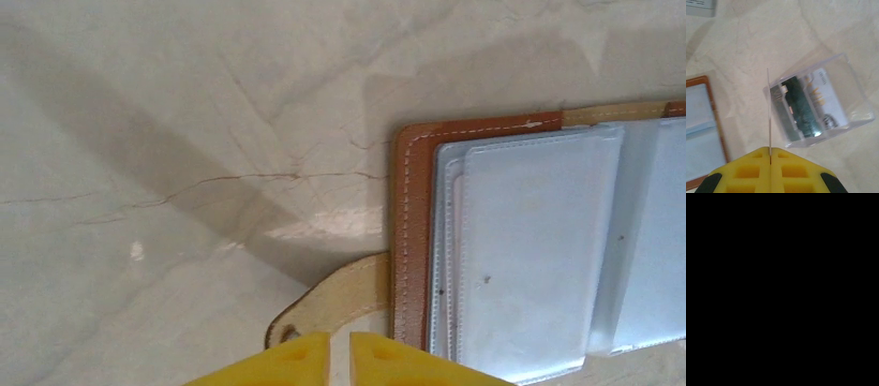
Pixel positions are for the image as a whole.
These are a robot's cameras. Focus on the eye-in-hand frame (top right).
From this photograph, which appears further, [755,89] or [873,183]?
[873,183]

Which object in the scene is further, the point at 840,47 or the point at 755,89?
the point at 840,47

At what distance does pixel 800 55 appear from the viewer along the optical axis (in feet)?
0.931

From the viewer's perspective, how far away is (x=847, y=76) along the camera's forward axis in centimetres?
29.7

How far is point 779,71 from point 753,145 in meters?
0.130

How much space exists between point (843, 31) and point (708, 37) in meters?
0.246

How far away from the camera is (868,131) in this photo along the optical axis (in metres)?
0.291

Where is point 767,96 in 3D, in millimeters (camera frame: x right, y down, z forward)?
(-25, 0, 261)

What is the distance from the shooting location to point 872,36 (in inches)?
12.63

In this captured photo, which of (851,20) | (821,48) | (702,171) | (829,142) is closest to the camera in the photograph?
(702,171)

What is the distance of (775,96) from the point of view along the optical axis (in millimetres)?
257

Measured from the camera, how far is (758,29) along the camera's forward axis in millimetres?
274

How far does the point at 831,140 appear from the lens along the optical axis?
27.4 centimetres

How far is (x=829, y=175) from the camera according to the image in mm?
63

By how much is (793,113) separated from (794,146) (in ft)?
0.211

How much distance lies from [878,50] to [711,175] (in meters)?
0.356

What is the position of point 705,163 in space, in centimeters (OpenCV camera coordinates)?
(-11.0, 9.6, 21.4)

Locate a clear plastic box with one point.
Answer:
(842, 80)
